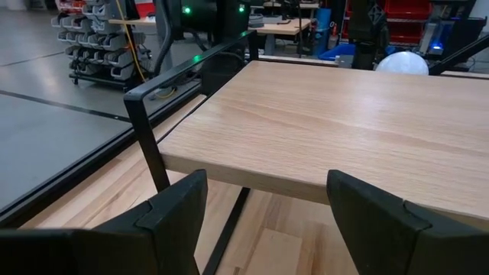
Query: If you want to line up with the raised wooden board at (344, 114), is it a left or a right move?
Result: My answer: right.
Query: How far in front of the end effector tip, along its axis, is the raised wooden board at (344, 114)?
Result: Still 8.0 centimetres.
